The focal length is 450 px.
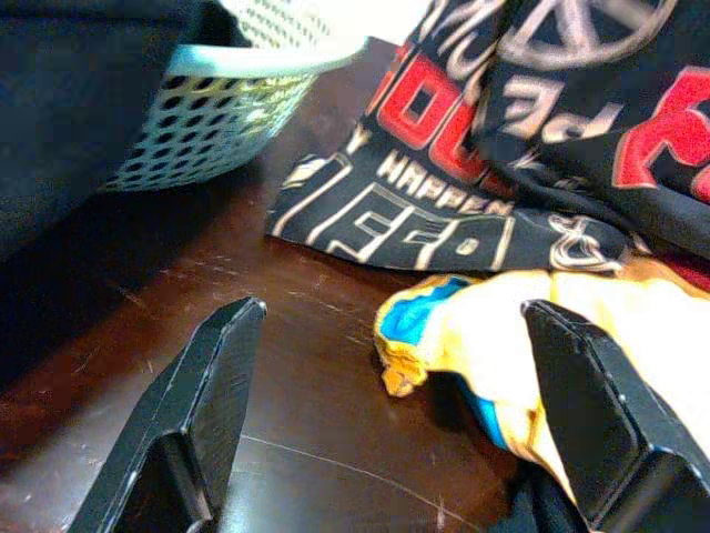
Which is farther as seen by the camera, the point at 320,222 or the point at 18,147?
the point at 320,222

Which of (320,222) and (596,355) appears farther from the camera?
(320,222)

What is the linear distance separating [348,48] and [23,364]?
0.19 meters

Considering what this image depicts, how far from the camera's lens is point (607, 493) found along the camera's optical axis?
74mm

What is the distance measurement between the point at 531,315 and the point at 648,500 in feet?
0.15

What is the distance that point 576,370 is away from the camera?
86 millimetres

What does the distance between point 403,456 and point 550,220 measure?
123mm

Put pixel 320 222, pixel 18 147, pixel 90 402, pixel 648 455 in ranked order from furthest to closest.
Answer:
pixel 320 222 → pixel 90 402 → pixel 18 147 → pixel 648 455

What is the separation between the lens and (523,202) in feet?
0.75

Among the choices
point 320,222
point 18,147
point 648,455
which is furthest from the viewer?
point 320,222

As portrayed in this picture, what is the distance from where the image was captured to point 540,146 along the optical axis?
21.6 cm

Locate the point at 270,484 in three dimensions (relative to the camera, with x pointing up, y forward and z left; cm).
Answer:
(-7.5, 15.4, 2.9)

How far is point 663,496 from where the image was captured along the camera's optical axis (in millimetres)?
67

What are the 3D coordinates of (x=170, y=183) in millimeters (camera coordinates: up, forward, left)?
(40, 223, 91)

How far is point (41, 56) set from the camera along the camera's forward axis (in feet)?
0.32

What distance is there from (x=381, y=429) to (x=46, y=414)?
0.387ft

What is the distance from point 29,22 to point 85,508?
9.3 cm

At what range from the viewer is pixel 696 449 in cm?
6.6

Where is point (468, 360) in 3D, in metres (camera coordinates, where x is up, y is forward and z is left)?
(-0.036, 0.172, -0.044)

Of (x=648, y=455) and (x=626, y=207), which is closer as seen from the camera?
(x=648, y=455)

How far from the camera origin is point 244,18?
0.35m

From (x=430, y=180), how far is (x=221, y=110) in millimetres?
122

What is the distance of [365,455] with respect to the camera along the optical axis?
171 millimetres
